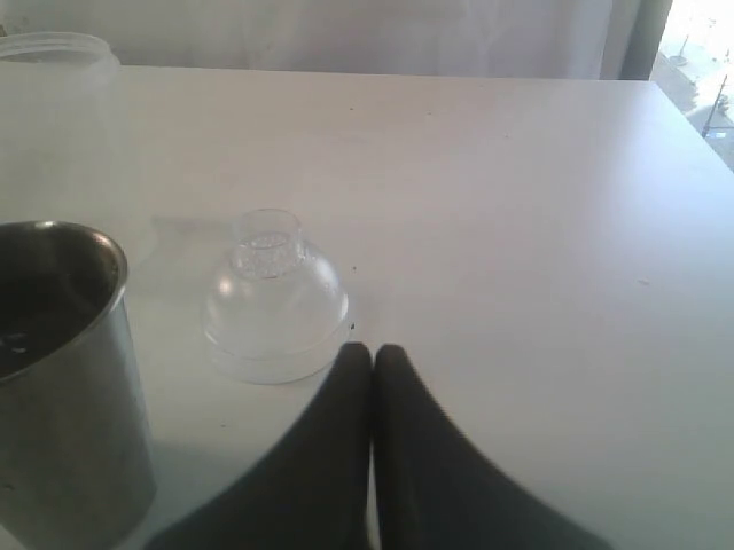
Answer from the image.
* **the point at x=662, y=303 vs the point at x=595, y=55 closest:** the point at x=662, y=303
* **lens-to-point at x=86, y=50 distance:** 13.5 inches
* **the point at x=145, y=389 depth estimate:** 12.7 inches
* **sensor-to-point at x=243, y=330 distance:** 12.6 inches
* **the point at x=474, y=348 depth from viewpoint:** 13.7 inches
* **lens-to-point at x=660, y=505 distance:** 10.5 inches
